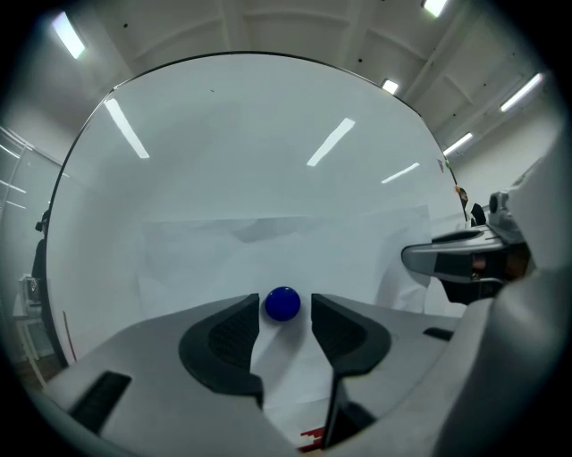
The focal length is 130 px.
The point at (239, 129) is it farther from camera than the point at (399, 200)?

no

Which is the far one, the point at (330, 155) or the point at (252, 275)?

the point at (330, 155)

What is the distance between the camera and the point at (264, 137)? Answer in centimetres.

13.9 centimeters

What is the true 3D distance from the point at (305, 151) to the point at (245, 177)? Answer in centimetres.

7.8 centimeters

